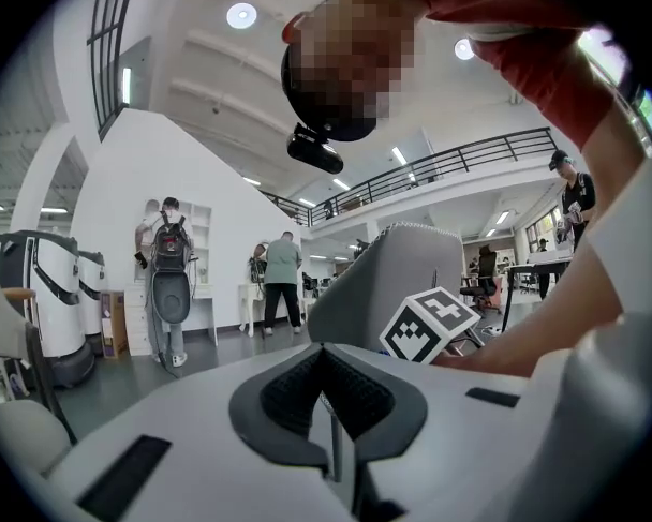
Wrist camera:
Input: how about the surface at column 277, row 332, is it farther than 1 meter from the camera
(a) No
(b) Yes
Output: (b) Yes
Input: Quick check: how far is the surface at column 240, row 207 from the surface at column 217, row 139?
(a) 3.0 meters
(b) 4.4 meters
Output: (b) 4.4 meters
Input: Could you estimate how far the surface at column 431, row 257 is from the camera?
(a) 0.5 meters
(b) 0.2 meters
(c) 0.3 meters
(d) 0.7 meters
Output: (c) 0.3 meters
